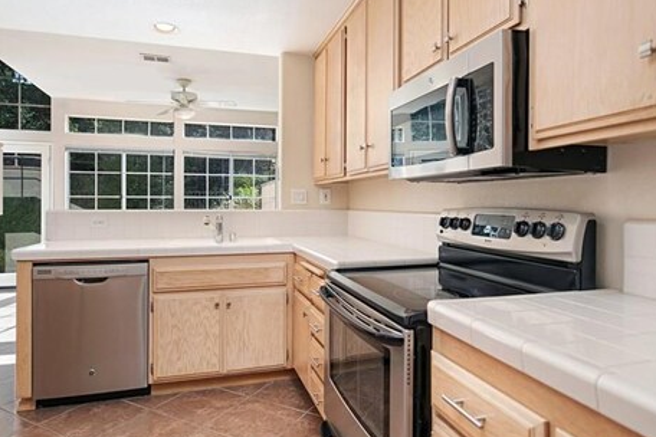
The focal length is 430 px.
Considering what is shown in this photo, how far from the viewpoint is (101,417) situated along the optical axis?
2.34 meters

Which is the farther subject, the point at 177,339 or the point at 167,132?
the point at 167,132

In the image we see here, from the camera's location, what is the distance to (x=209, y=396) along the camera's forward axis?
262 cm

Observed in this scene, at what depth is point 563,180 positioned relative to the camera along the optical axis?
4.82 feet

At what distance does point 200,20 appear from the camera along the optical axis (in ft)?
8.93

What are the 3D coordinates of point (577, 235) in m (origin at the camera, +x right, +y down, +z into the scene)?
(0.73, 0.05, 1.29)

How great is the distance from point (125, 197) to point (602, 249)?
19.7 feet

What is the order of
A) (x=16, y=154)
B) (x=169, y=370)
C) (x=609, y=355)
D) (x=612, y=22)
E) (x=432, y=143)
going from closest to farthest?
(x=609, y=355)
(x=612, y=22)
(x=432, y=143)
(x=169, y=370)
(x=16, y=154)

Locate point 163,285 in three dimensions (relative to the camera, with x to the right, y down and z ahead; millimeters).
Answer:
(-972, 393, 2549)

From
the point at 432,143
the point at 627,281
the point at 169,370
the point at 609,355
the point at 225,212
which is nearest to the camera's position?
the point at 609,355

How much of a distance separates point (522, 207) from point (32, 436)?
251 cm

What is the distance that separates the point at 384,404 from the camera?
1.31 metres

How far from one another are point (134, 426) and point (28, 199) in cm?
470

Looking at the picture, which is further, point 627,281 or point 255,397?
point 255,397

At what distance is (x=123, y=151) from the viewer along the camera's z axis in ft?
19.8

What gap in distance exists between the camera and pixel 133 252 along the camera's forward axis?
2.48 meters

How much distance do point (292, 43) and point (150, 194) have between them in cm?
387

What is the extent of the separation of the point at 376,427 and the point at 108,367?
1.81 meters

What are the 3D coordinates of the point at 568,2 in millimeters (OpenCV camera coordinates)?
(608, -547, 1102)

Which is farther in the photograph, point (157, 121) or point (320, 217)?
point (157, 121)

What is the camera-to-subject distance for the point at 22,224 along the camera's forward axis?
5.63 m

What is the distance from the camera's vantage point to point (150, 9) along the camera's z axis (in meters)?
2.55

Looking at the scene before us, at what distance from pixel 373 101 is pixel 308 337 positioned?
1.32 m
